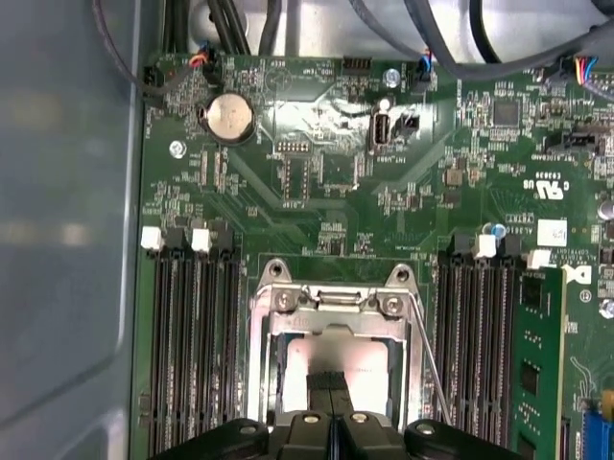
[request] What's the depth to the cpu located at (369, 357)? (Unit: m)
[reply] 0.160 meters
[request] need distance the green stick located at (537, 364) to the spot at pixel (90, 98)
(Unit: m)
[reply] 0.195 meters
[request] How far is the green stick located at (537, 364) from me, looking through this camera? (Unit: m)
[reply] 0.146 meters
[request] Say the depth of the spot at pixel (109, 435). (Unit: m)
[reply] 0.161 meters
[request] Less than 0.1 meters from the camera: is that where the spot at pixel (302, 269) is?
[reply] no
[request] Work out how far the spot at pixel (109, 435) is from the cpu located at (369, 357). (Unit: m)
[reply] 0.116 meters
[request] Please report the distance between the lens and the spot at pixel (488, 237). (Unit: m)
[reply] 0.150 meters
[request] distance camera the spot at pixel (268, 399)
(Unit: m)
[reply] 0.165 meters
